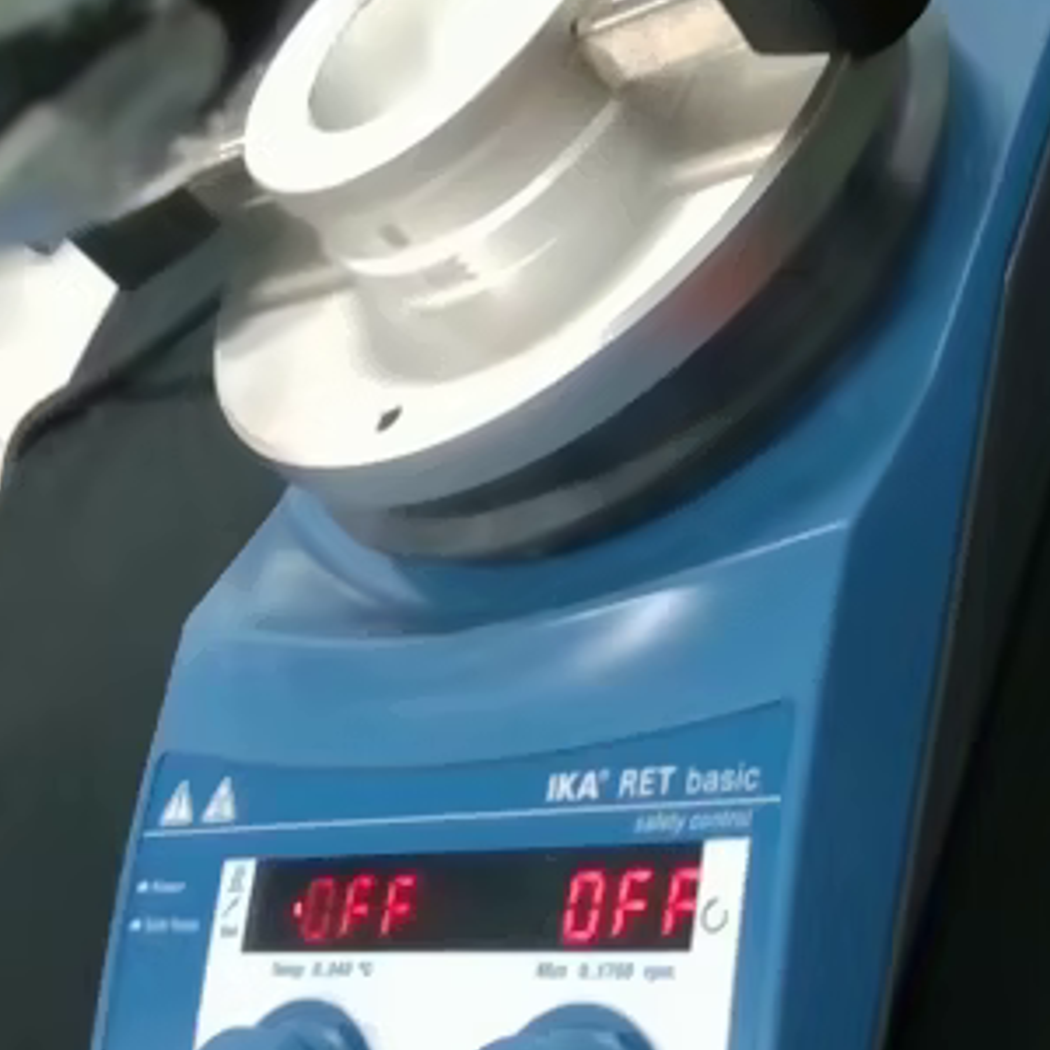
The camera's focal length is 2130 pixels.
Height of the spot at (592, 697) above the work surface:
5.8 centimetres
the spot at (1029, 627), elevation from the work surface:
0.0 centimetres
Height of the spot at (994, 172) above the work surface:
5.5 centimetres
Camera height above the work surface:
25.9 centimetres
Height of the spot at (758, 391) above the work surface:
6.5 centimetres
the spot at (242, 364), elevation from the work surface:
9.2 centimetres
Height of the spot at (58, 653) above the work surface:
0.0 centimetres
